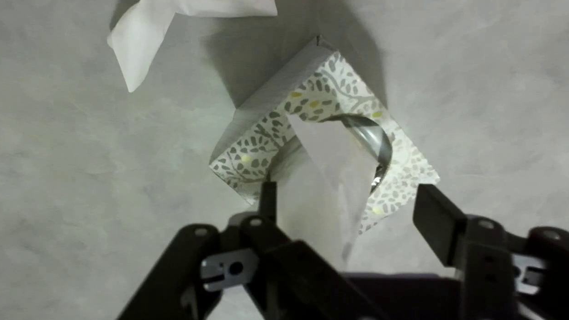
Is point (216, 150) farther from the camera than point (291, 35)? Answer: Nope.
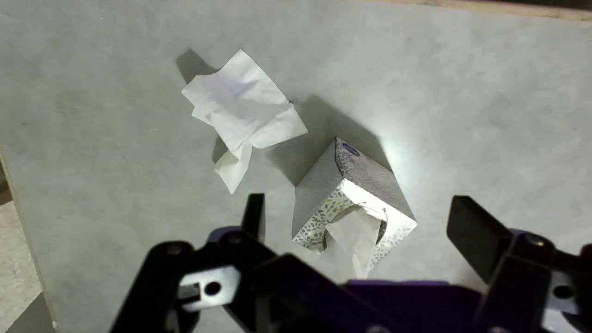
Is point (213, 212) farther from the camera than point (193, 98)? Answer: Yep.
